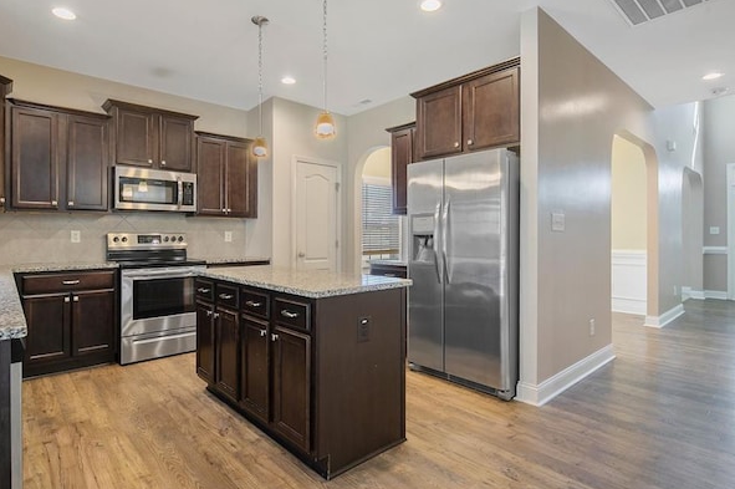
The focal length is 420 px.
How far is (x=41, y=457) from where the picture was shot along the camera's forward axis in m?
2.26

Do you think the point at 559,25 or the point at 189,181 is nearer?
the point at 559,25

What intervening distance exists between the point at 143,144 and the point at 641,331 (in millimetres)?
6190

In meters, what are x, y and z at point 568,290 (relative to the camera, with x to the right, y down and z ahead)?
(1.63, 0.37, 3.38)

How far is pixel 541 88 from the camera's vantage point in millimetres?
2992

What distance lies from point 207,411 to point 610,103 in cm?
446

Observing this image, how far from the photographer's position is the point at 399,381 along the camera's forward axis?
94.5 inches

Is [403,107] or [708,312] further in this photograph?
[708,312]

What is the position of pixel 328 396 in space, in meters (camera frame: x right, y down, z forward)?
(-0.19, 0.75, 2.07)

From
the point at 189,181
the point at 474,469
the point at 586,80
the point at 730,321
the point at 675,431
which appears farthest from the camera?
the point at 730,321

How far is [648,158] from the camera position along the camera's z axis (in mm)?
5463

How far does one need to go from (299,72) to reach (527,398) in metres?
3.62

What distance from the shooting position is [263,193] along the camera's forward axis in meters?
5.17

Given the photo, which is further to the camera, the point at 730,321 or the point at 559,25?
the point at 730,321

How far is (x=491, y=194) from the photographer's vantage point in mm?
3074

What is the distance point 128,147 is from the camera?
420cm

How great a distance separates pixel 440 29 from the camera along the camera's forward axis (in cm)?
332

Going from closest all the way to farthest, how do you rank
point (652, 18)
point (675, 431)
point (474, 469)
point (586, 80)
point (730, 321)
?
point (474, 469) → point (675, 431) → point (652, 18) → point (586, 80) → point (730, 321)

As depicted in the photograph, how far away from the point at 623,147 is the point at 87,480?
7.56m

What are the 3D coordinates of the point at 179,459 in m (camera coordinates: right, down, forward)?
(-1.00, 1.15, 2.24)

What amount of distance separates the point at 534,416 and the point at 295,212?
3.49 m

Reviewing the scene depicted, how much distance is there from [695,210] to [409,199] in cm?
714

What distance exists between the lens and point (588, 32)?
330 cm
